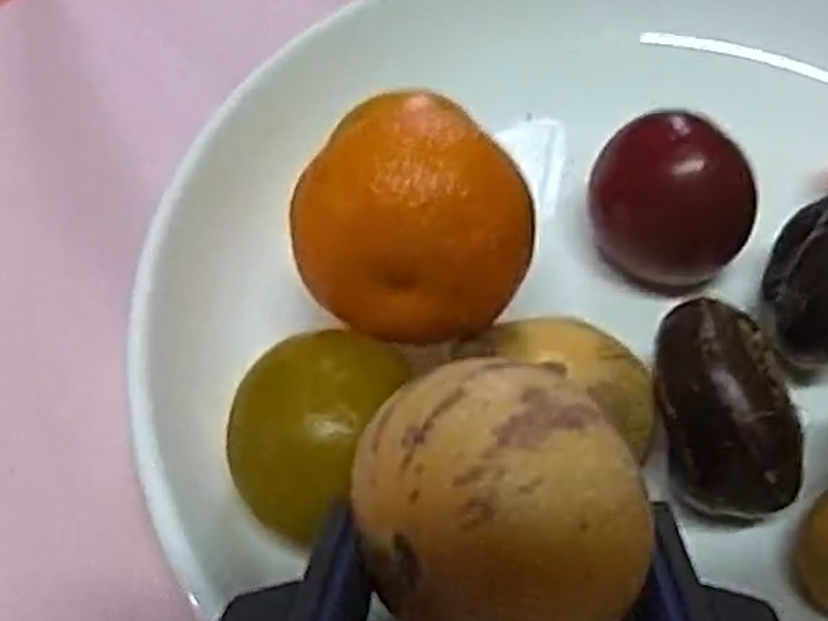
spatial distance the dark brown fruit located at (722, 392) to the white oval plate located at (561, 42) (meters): 0.137
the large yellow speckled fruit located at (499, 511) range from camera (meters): 0.091
